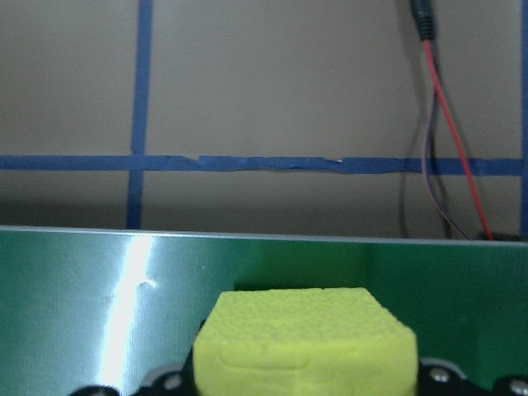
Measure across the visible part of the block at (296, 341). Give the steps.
True size ~ 6.6 cm
Endpoints: (194, 341), (417, 341)
Apparent size = 417 - 194 = 223 px
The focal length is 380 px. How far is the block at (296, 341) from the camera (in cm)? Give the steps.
Depth = focal length * true size / apparent size = 380 * 6.6 / 223 = 11.2 cm
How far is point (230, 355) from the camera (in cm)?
11.3
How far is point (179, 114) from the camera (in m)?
0.247
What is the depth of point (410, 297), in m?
0.157
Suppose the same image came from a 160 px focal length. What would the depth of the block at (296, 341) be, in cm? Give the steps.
Depth = focal length * true size / apparent size = 160 * 6.6 / 223 = 4.7 cm
